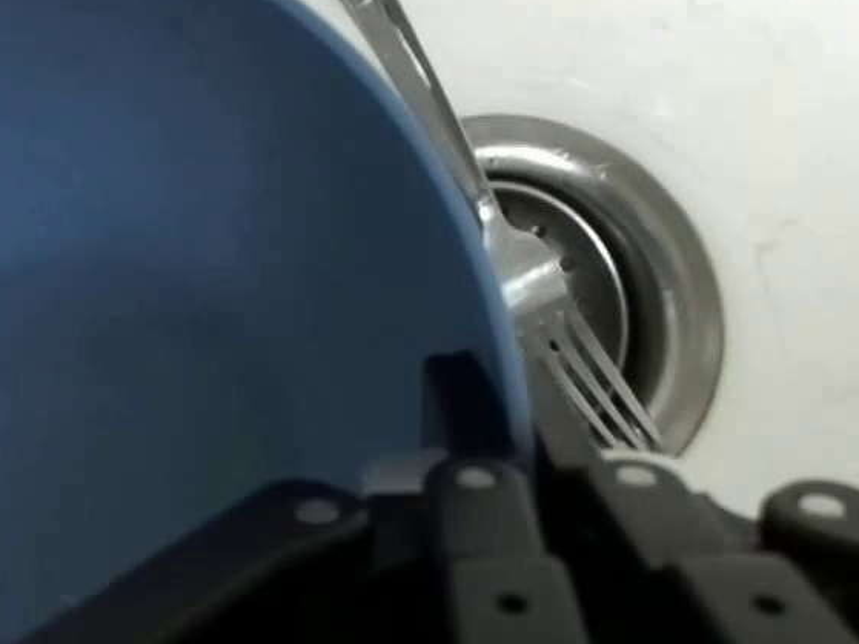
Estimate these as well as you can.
Give your best guess for how wide the drain at 578,189 is. around 3.8 centimetres
Compute the real length of the drain at 578,189. around 9.0 centimetres
What's the depth of the silver fork at 558,340 in this frame? around 30.9 centimetres
